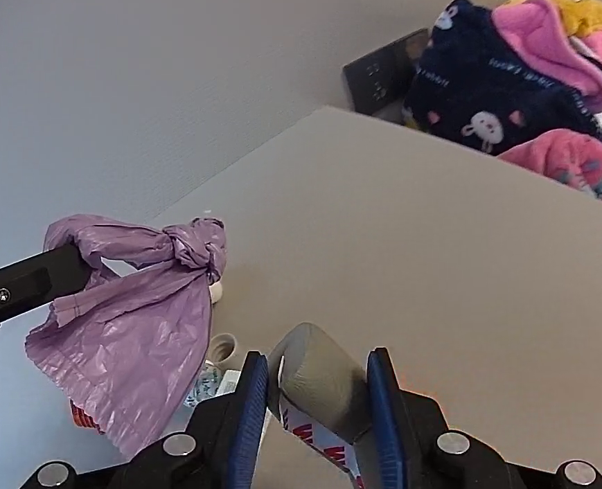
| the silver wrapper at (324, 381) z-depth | 0.11 m |
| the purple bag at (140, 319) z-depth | 0.16 m |
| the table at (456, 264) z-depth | 0.29 m |
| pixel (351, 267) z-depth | 0.32 m |
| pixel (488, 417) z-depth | 0.20 m |
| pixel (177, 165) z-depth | 0.47 m |
